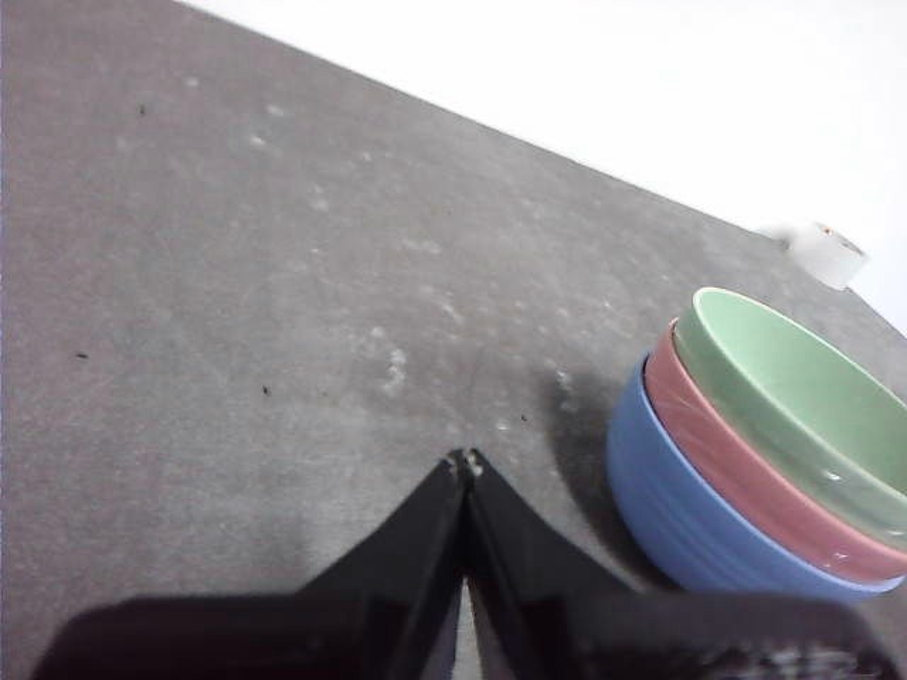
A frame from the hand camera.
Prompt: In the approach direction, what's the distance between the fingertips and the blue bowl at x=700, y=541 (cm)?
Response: 10.0 centimeters.

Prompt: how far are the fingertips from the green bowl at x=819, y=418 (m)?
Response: 0.292 meters.

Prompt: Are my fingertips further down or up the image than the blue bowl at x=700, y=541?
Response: Up.

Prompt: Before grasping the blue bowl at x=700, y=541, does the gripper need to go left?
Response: No.

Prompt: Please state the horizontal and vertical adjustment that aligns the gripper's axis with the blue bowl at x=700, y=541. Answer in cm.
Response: Right: 9.5 centimeters; down: 9.5 centimeters.

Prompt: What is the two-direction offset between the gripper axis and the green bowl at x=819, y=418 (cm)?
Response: Right: 19.3 centimeters; down: 9.1 centimeters.

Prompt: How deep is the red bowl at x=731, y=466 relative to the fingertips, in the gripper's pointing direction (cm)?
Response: 10.0 centimeters.

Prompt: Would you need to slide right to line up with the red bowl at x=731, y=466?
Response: Yes.

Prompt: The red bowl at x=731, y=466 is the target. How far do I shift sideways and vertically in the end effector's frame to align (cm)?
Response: Right: 10.2 centimeters; down: 6.0 centimeters.

